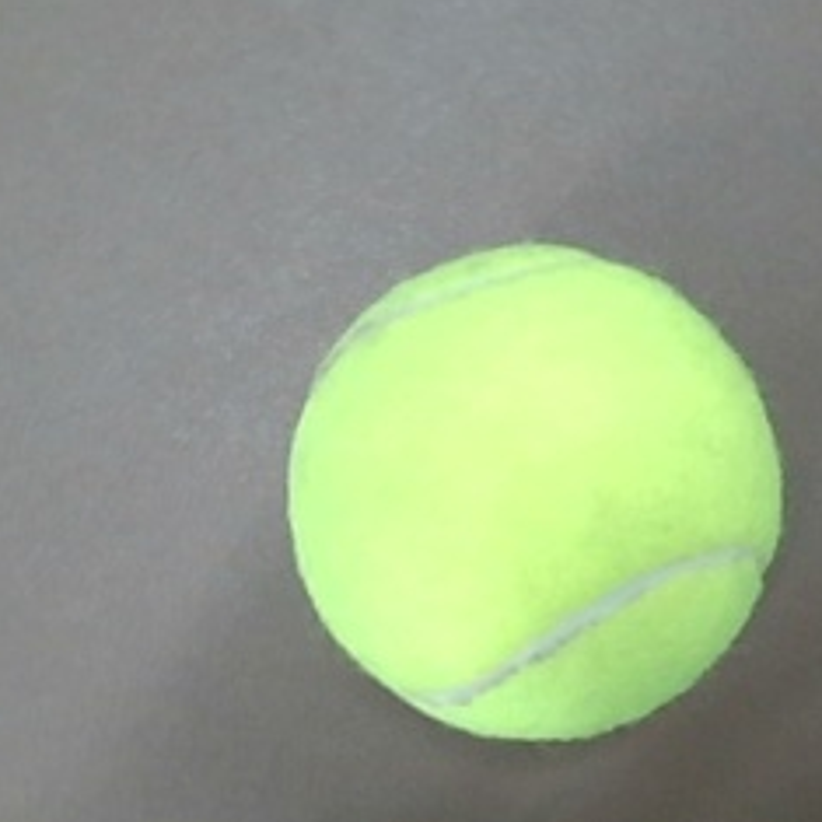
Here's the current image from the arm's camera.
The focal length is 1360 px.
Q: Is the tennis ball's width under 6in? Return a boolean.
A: True
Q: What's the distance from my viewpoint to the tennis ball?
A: Approximately 6.4in.
